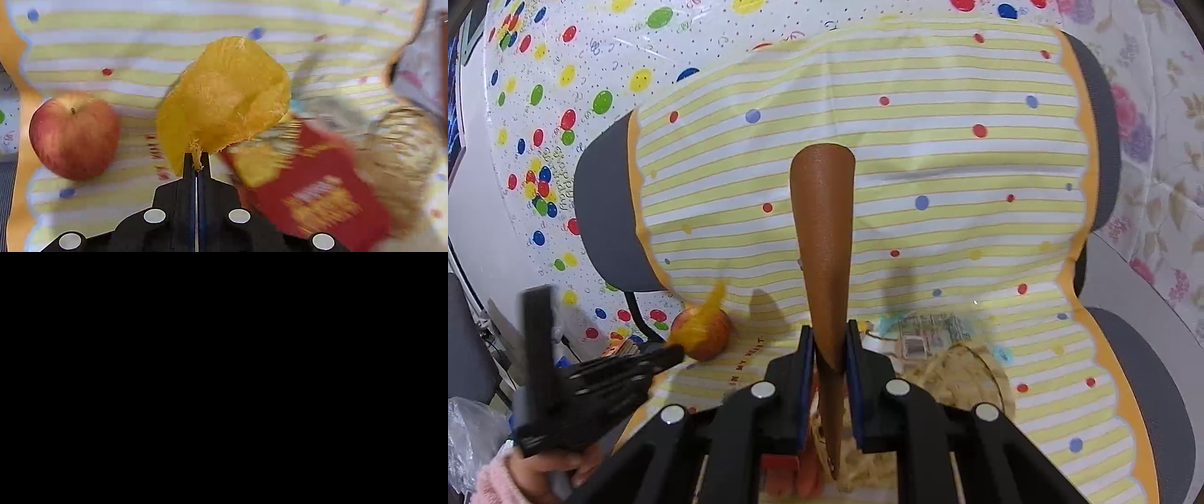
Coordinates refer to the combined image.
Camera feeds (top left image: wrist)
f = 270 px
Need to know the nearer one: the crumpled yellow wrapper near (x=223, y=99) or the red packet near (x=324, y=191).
The crumpled yellow wrapper.

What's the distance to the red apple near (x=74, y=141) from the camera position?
18.5 cm.

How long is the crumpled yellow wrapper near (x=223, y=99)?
7.4 cm.

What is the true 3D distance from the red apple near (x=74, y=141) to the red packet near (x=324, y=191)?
18.6 cm.

